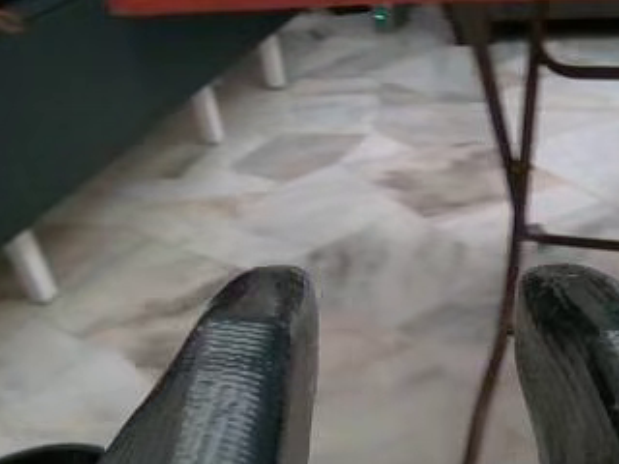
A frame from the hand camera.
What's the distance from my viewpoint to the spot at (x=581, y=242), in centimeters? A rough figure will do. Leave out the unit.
119
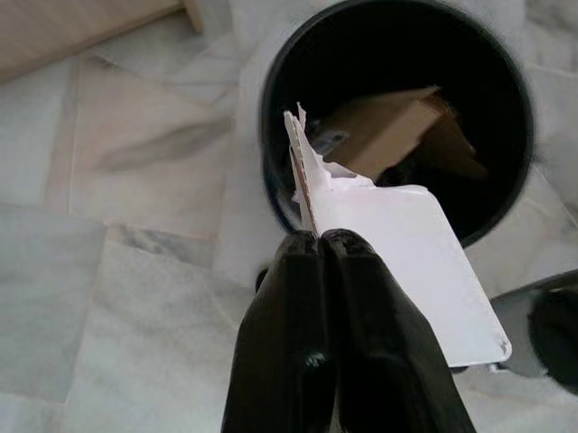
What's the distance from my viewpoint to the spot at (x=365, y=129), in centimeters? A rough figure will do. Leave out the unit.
43
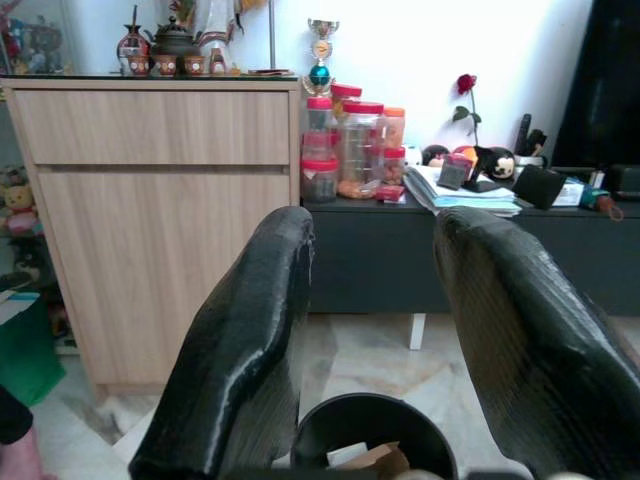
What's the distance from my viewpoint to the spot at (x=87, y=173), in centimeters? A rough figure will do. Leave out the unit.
87
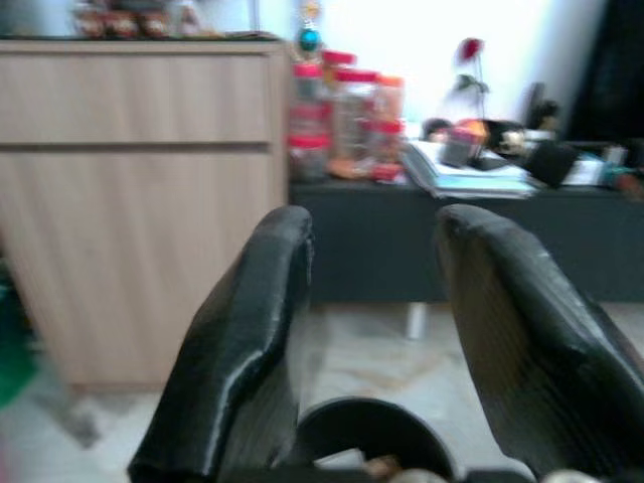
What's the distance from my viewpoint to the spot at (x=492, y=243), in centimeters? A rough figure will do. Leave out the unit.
7
